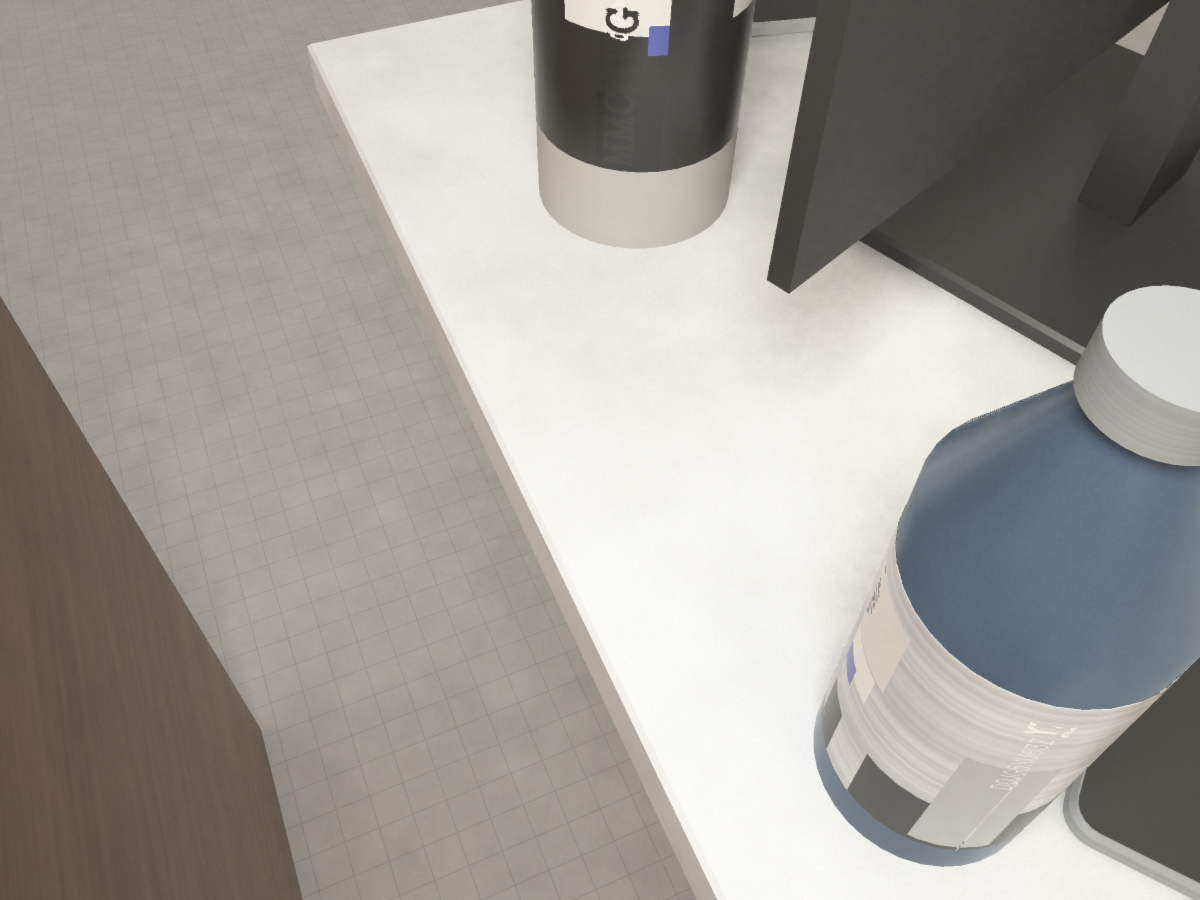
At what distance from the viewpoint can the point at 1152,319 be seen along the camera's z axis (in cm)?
17.4

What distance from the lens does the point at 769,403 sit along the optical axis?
39.3cm

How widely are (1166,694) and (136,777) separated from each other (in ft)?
1.596

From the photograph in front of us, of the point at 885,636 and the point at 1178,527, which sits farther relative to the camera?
the point at 885,636

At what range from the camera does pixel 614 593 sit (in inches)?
13.38

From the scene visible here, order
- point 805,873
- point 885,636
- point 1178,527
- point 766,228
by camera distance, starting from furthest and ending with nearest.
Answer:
point 766,228 > point 805,873 > point 885,636 > point 1178,527

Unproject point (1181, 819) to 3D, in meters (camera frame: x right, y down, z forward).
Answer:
(0.163, 0.104, 0.288)

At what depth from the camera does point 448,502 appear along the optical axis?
4.138ft

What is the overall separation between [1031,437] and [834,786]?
0.462 feet

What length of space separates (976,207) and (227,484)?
1.045 metres

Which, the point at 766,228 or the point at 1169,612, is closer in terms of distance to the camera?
the point at 1169,612

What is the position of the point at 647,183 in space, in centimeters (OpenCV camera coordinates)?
(2.0, -10.9, 42.1)

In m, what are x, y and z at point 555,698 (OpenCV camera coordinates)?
(-0.048, 0.268, 1.103)

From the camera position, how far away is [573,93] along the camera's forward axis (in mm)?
398

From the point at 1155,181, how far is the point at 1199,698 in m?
0.229

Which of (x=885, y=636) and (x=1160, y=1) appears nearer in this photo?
(x=885, y=636)

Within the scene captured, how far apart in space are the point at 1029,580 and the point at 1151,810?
5.73 inches

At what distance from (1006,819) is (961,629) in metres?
0.082

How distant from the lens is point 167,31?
6.315 ft

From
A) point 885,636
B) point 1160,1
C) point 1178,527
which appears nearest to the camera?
point 1178,527

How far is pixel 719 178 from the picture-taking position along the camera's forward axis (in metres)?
0.440

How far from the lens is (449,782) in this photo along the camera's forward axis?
41.12 inches

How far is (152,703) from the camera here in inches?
24.90
